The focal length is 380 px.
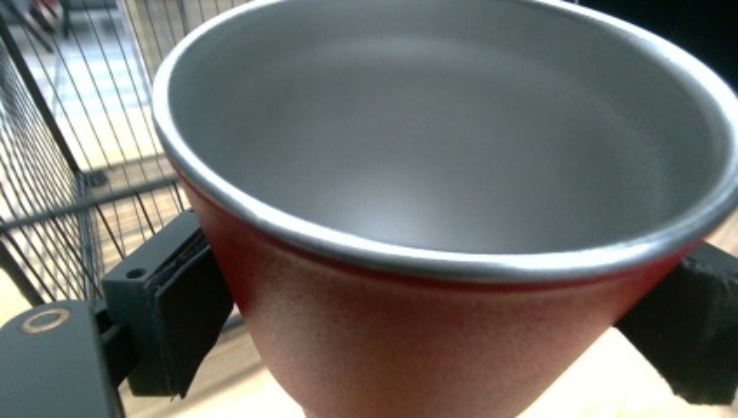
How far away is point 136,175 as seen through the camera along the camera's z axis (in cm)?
30.5

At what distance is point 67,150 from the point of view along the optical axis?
0.970 feet

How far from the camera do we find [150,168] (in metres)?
0.313

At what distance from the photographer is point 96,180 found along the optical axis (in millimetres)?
296

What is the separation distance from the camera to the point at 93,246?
9.39 inches

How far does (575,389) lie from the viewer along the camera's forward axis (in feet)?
0.619

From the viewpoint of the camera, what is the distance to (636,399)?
0.186 metres

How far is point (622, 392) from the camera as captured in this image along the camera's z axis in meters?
0.188
